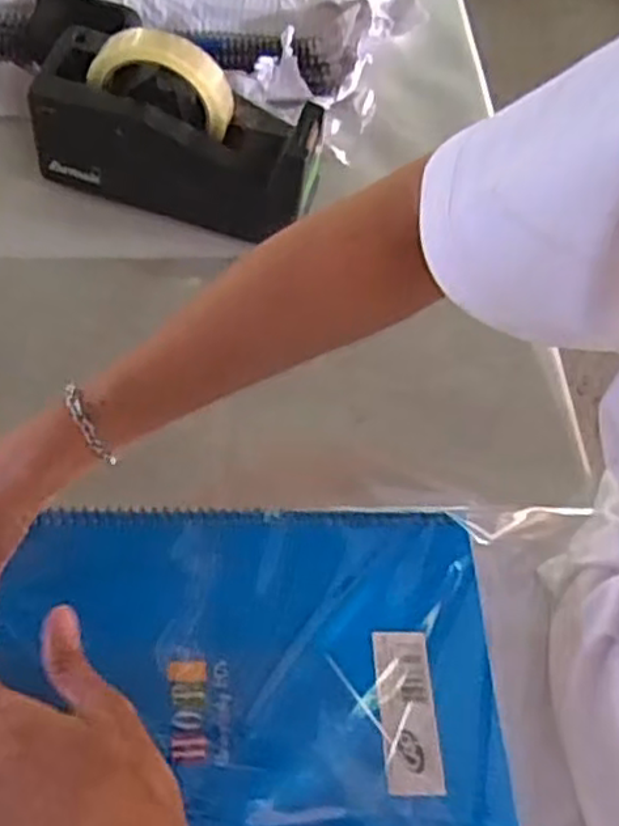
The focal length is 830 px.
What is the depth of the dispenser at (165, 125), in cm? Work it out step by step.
Edge pixels: (29, 89), (310, 185)
Physical span ≈ 21.1 cm
Span in pixels = √((310 − 29)² + (185 − 89)²) = 297 px
Distance from the camera = focal length × physical span / span in pixels = 830 × 21.1 / 297 = 59.0 cm
